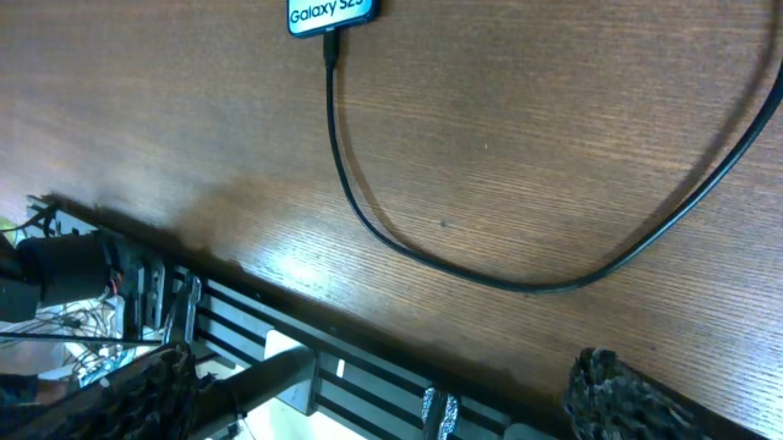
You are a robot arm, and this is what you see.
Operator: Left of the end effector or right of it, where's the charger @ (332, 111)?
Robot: left
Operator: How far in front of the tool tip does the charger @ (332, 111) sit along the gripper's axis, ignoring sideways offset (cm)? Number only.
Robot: 21.3
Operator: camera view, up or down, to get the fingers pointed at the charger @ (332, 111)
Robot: up
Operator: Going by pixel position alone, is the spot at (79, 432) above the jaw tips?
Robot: no
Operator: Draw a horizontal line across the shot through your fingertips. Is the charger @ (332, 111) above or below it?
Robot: above
